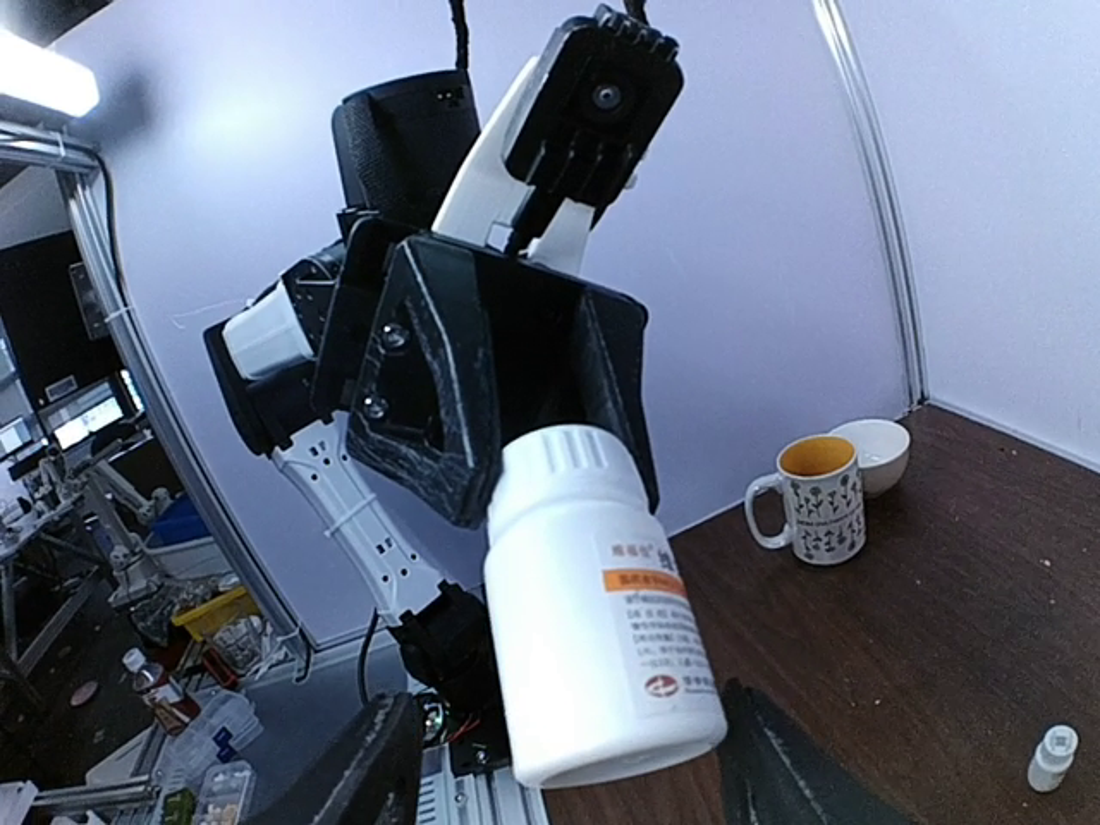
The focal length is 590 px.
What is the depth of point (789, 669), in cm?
46.8
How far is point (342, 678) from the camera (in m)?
0.659
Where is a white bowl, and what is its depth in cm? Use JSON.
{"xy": [880, 439], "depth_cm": 64.7}
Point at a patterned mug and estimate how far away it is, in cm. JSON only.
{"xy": [818, 485], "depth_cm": 52.8}
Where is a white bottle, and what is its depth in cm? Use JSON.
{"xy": [609, 688], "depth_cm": 7.3}
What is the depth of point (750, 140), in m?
0.681
